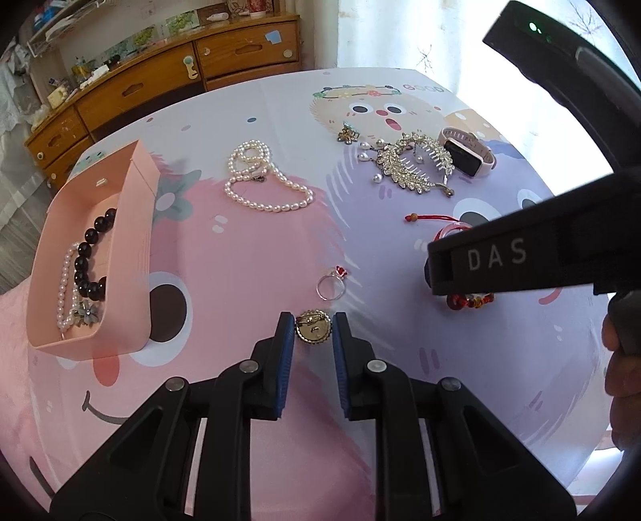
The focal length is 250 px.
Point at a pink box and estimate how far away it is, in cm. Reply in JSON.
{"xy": [128, 256], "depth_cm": 13.2}
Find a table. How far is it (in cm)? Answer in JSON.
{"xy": [248, 256], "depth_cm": 16.4}
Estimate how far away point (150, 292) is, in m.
0.150
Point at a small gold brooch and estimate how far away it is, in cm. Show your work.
Location: (313, 328)
Edges: (311, 310), (315, 344)
Span in the image = √((315 − 311)² + (344 − 310)²) = 34 px
Physical span ≈ 1.9 cm
Depth = focal length × physical span / span in the image = 250 × 1.9 / 34 = 14.0 cm
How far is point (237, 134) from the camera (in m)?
0.238
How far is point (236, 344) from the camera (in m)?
0.134
